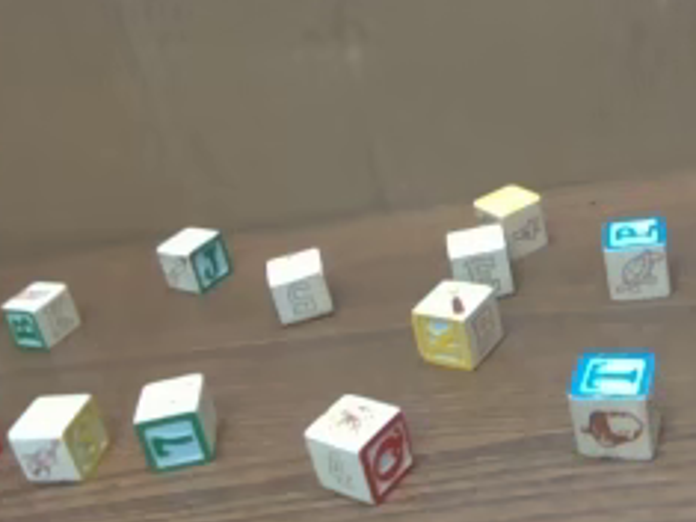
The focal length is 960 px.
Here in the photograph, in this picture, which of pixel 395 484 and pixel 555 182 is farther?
pixel 555 182

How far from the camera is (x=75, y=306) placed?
2.119 feet

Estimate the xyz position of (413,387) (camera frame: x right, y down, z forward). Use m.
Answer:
(0.032, 0.060, 0.464)

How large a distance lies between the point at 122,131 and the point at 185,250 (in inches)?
5.20

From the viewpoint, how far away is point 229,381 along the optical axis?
0.510 meters

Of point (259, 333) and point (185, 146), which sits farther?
point (185, 146)

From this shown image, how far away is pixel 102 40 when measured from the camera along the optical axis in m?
0.655

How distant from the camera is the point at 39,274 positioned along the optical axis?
715mm

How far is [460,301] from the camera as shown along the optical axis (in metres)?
0.464

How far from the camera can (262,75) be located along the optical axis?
63.9cm

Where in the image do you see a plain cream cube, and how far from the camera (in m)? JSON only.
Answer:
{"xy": [54, 434], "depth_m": 0.450}

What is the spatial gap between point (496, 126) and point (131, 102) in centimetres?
25.4

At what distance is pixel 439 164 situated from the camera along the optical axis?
25.18 inches

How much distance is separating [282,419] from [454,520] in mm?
119

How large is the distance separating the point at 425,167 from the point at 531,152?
0.235 ft

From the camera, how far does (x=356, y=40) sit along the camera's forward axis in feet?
2.006

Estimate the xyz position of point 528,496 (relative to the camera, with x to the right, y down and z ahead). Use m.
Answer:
(0.071, 0.092, 0.377)
